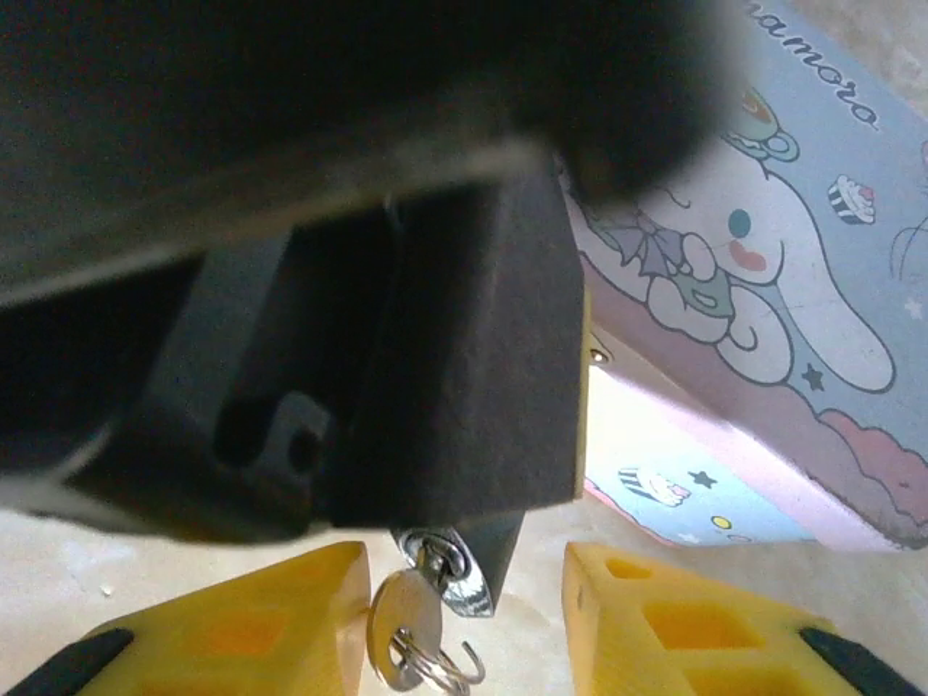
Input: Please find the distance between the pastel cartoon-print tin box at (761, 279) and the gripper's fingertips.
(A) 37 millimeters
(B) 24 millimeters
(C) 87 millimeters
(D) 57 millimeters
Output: C
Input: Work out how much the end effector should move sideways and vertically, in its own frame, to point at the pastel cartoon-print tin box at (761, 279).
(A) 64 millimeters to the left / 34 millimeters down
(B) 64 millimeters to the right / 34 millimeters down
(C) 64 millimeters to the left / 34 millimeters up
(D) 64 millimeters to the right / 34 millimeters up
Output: D
